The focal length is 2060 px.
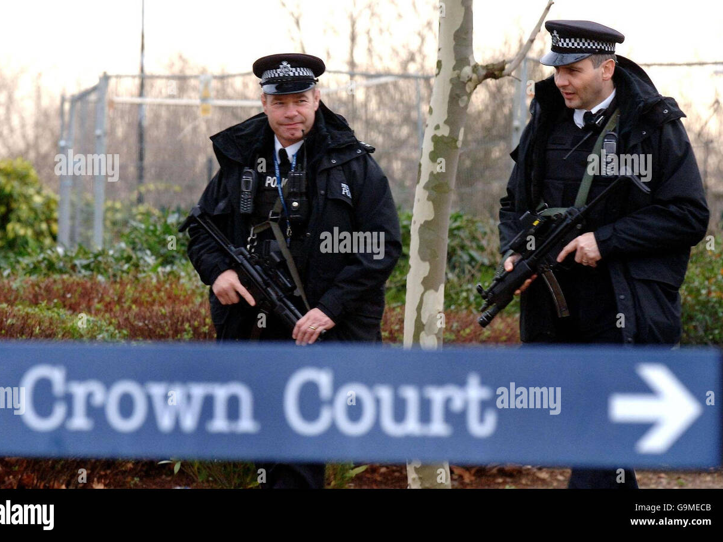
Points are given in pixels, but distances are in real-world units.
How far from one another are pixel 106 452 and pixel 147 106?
20.7 m

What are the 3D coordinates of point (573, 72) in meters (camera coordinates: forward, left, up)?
(8.01, -0.82, 0.77)

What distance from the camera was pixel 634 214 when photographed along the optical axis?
309 inches

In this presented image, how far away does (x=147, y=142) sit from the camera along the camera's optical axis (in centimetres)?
2408

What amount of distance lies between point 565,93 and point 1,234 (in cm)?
1923

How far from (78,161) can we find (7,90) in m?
37.7

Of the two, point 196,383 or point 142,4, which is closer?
point 196,383

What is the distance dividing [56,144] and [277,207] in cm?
5128

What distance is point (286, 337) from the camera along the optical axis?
848 centimetres

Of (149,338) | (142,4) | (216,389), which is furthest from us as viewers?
(142,4)

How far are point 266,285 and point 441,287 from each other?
0.95 meters

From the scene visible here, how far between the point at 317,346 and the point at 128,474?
6.17 m

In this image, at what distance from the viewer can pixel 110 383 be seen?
14.6 ft

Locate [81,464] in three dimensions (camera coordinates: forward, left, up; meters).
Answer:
(9.44, 1.29, -0.89)

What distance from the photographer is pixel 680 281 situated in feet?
26.3

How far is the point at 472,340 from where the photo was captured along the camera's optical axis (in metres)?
14.2

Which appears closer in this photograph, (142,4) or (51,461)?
(51,461)

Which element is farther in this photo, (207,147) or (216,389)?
(207,147)

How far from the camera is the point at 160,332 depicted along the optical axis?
12.9 metres

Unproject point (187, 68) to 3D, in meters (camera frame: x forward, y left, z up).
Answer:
(35.42, 3.00, 3.49)

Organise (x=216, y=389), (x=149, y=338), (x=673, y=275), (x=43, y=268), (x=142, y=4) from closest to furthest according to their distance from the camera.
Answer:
1. (x=216, y=389)
2. (x=673, y=275)
3. (x=149, y=338)
4. (x=43, y=268)
5. (x=142, y=4)

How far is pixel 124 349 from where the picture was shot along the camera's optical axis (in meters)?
4.43

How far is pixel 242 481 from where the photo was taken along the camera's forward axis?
31.6 feet
